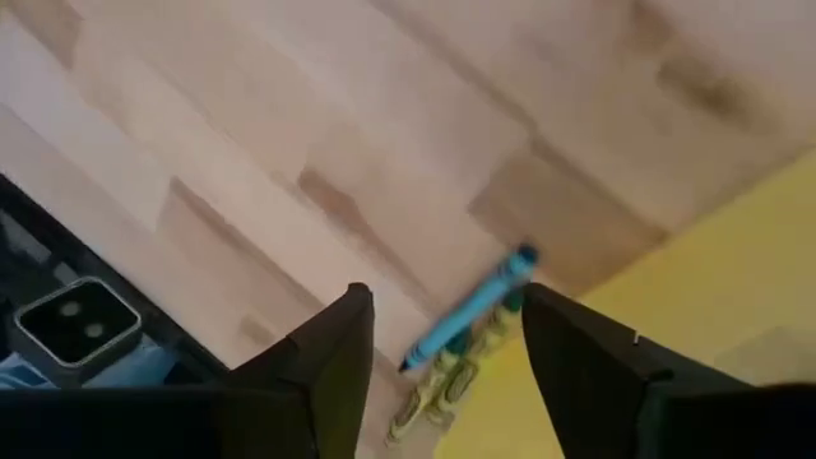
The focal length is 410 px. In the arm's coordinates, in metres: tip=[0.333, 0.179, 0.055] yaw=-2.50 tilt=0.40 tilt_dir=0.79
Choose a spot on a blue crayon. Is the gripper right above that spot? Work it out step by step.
Blue crayon: pixel (514, 272)
Spot straight below the gripper: (502, 220)
Gap right in the image ≈ 0.007 m
Gap up in the image ≈ -0.020 m
Image right, in the arm's axes = (cos(yaw), sin(yaw)) = (cos(-2.50), sin(-2.50)) = (-0.801, -0.598)
Image up, in the arm's axes = (-sin(yaw), cos(yaw)) = (0.598, -0.801)
Move = gap right × image right + gap up × image up = 0.007 × (-0.801, -0.598) + (-0.020) × (0.598, -0.801) = (-0.018, 0.012) m
Goal = tip + move = (0.333, 0.179) + (-0.018, 0.012) = (0.315, 0.191) m
Length of the move = √((-0.018)² + 0.012²) = 0.022 m
Lined up (within 0.02 m)? 0.022 ≥ 0.02, so no
